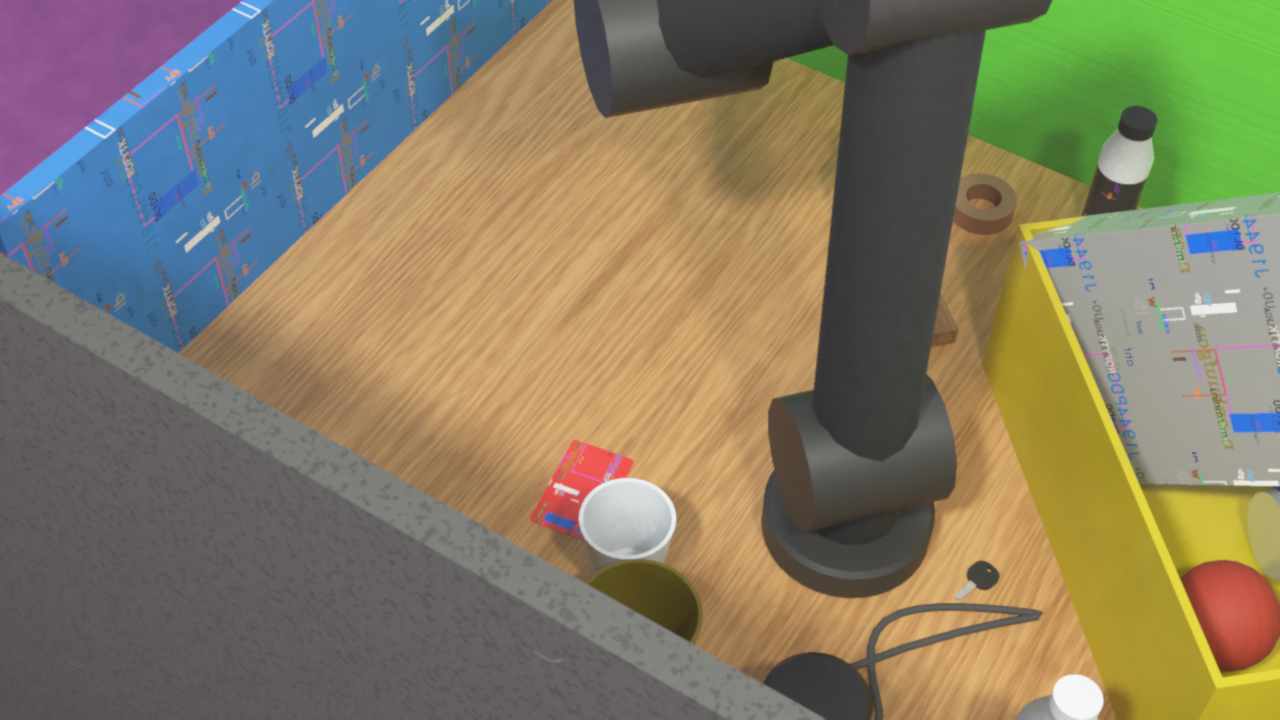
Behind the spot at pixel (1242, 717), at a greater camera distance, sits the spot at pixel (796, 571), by 19 cm.
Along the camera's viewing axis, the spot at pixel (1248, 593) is 120 cm out.
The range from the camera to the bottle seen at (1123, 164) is 144 cm.
